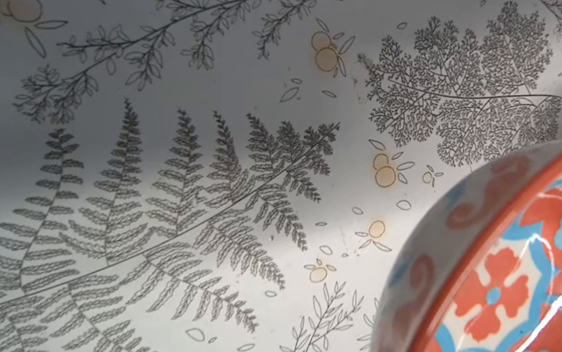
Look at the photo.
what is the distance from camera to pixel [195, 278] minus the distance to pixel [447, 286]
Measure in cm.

about 12.7 cm

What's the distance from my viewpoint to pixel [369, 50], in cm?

about 19.4 cm

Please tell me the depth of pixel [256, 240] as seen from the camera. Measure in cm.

about 19.7 cm

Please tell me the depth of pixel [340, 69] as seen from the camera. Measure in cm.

about 19.2 cm

